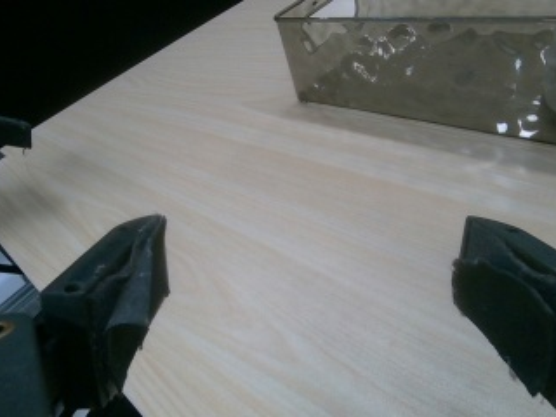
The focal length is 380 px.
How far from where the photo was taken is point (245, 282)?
0.219 metres

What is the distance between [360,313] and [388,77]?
171 millimetres

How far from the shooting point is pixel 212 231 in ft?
0.847

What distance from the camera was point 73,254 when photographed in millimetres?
282

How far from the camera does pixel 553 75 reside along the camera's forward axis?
0.200m

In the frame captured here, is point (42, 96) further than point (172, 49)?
Yes

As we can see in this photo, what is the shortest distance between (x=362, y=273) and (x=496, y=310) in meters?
0.120

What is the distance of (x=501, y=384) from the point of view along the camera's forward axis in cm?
14.7

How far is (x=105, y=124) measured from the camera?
443mm

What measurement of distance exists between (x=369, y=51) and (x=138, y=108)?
11.68 inches

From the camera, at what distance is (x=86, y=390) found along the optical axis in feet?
0.220

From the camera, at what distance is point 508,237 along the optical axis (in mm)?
82

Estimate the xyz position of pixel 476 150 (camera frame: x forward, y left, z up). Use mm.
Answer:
(244, -129, 38)

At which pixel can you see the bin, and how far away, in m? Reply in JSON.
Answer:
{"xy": [430, 79], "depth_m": 0.248}

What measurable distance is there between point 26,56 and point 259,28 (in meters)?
0.931

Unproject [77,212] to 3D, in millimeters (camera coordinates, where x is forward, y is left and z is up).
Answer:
(323, 173, -4)

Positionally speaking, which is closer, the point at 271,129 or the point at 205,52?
the point at 271,129

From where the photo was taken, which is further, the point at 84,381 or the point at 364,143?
the point at 364,143
